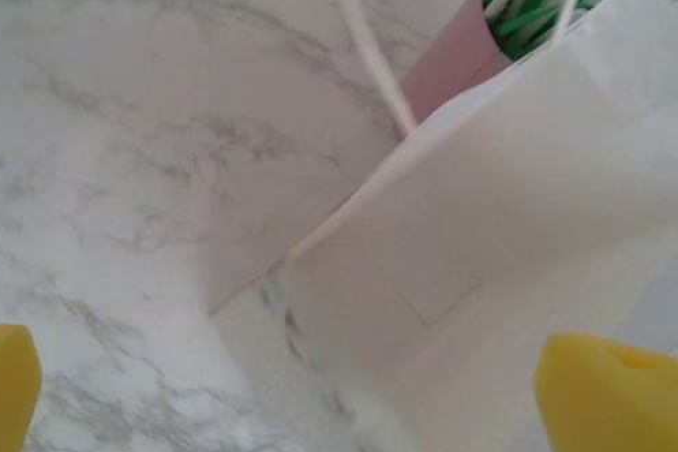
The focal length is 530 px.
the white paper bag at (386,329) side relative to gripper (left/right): right
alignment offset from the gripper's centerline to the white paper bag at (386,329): right 7.8 cm and down 23.4 cm
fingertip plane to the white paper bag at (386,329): 25.5 cm
